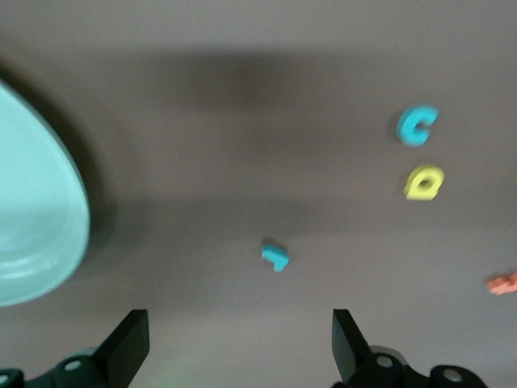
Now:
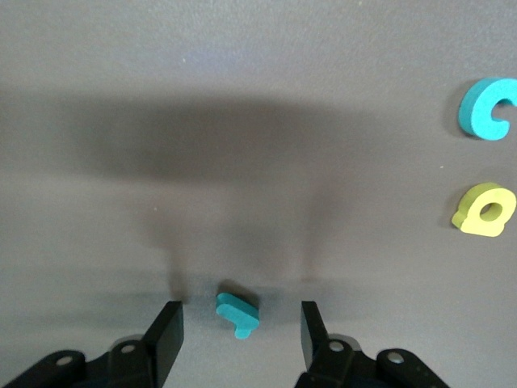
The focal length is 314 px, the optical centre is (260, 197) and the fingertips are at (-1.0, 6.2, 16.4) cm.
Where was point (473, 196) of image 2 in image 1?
[413, 175]
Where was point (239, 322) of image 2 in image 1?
[276, 261]
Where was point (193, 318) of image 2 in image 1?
[248, 260]
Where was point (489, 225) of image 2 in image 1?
[426, 193]
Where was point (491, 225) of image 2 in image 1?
[427, 192]
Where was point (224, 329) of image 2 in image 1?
[267, 266]
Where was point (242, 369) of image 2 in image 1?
[281, 289]
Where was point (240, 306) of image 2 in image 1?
[276, 252]
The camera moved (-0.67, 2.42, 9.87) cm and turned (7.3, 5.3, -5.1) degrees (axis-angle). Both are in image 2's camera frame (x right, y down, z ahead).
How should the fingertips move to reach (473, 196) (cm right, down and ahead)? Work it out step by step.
In image 1: (413, 175)
Lens distortion: small
Corrected for the turn = (413, 175) rotated by (-7.3, -5.3, 5.1) degrees = (378, 227)
Parallax in x = 378 - 473 = -95 px
Pixels from centre = 378 - 260 = 118 px
Depth = (focal length × move right - pixels from centre × move ahead) / parallax = (314 × (-0.67) - 118 × 9.87) / (-95) = (-210.38 - 1164.66) / (-95) = -1375.04 / (-95) = 14.5 cm
Right of the camera = (x - centre x) × depth / focal length = (473 - 260) × 14.5 / 314 = 9.8 cm
Down from the camera = (y - centre y) × depth / focal length = (196 - 197) × 14.5 / 314 = 0.0 cm
Offset = (right, down, depth) - fingertips = (9.8, 0.0, 14.5) - (-1.0, 6.2, 16.4) = (10.8, -6.2, -1.9) cm
Between the fingers? no
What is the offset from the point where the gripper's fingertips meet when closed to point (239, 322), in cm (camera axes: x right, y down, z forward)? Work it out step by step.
In image 1: (276, 261)
Lens distortion: small
Corrected for the turn = (276, 261) rotated by (-7.3, -5.3, 5.1) degrees = (239, 304)
Parallax in y = 304 - 322 = -18 px
Pixels from centre = 304 - 197 = 107 px
Depth = (focal length × move down - pixels from centre × move ahead) / parallax = (314 × 2.42 - 107 × 9.87) / (-18) = (759.88 - 1056.09) / (-18) = -296.21 / (-18) = 16.5 cm
Right of the camera = (x - centre x) × depth / focal length = (239 - 260) × 16.5 / 314 = -1.1 cm
Down from the camera = (y - centre y) × depth / focal length = (322 - 197) × 16.5 / 314 = 6.6 cm
Offset = (right, down, depth) - fingertips = (-1.1, 6.6, 16.5) - (-1.0, 6.2, 16.4) = (-0.1, 0.4, 0.1) cm
Between the fingers? yes
